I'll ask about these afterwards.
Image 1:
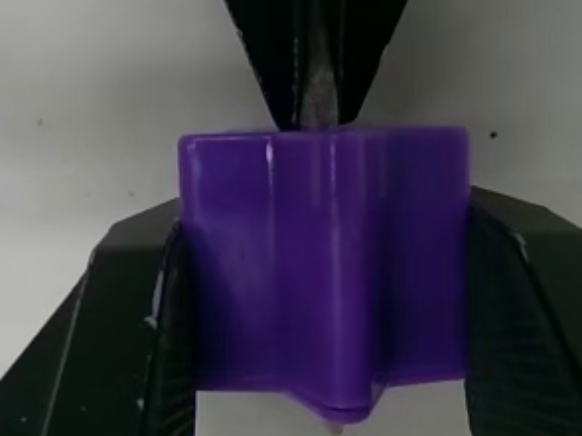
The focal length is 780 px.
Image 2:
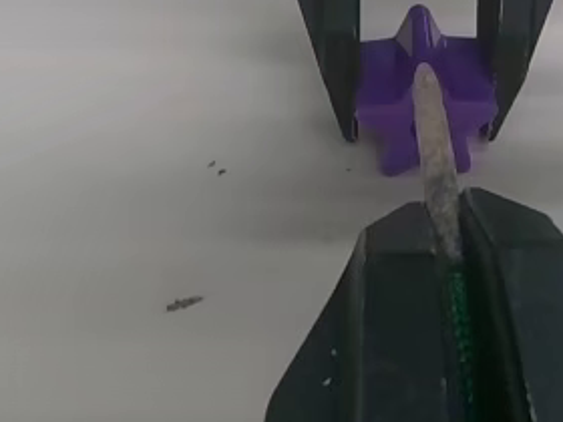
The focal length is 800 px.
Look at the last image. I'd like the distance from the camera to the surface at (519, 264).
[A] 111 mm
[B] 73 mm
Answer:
[B] 73 mm
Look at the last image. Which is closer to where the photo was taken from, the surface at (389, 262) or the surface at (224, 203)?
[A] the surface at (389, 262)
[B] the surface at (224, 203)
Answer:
[A] the surface at (389, 262)
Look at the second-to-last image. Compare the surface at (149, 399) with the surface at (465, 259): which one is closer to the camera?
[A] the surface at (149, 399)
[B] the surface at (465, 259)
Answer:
[A] the surface at (149, 399)
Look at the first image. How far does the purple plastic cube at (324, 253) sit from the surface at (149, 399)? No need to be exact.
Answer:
25 mm
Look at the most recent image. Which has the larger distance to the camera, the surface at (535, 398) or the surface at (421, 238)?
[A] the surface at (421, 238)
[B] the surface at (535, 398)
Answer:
[A] the surface at (421, 238)
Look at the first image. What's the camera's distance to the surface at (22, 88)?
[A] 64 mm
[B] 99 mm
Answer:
[B] 99 mm
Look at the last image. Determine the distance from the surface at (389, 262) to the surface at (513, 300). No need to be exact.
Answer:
13 mm
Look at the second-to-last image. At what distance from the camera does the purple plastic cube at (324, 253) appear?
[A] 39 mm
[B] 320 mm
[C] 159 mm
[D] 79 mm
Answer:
[D] 79 mm
